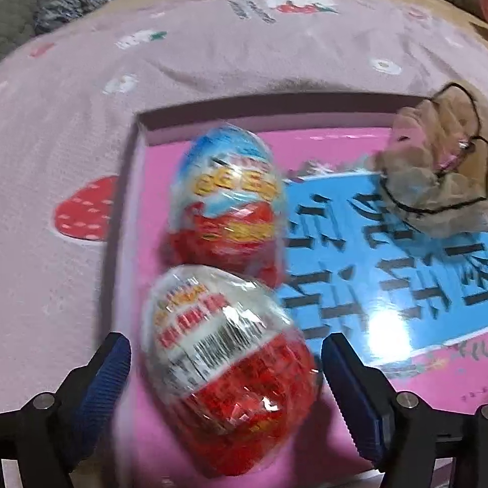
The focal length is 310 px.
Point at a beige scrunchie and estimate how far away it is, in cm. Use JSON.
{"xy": [445, 172], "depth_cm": 14.3}
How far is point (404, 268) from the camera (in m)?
0.147
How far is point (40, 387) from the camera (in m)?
0.127
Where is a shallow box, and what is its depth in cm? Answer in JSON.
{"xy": [125, 232], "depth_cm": 15.7}
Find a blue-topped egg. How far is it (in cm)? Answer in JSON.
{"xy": [228, 201], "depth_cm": 11.8}
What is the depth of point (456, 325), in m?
0.127
